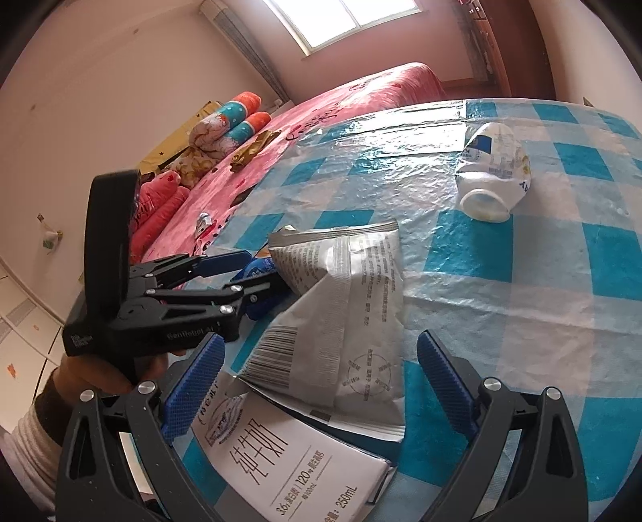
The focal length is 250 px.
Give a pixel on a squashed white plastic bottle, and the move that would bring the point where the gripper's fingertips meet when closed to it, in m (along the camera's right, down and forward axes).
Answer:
(490, 176), offset (0.110, -0.096, -0.001)

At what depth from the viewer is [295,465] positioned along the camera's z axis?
3.14 inches

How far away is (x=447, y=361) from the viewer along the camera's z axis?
0.081 metres

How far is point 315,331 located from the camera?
11.3 cm

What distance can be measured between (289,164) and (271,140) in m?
0.918

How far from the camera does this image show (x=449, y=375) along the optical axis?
0.075m

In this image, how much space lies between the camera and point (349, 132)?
34.0 cm

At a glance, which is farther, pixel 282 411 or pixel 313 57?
pixel 313 57

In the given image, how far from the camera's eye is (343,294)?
123 mm

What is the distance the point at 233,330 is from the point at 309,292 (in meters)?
0.049

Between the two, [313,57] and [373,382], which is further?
[313,57]

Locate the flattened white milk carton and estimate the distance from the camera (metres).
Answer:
[288, 461], 0.082 metres

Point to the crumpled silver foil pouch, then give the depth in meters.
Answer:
[349,312], 0.119 meters

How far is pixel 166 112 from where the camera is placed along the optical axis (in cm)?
180.3

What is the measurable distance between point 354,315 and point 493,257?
9.2 cm

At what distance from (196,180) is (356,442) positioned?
2.122 meters

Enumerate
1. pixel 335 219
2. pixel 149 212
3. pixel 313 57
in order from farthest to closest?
pixel 313 57 > pixel 149 212 > pixel 335 219

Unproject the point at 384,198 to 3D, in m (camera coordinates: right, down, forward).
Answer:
(0.053, -0.059, 0.205)

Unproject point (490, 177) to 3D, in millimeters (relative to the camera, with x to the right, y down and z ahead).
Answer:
(110, -59, 128)

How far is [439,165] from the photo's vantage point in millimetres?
195
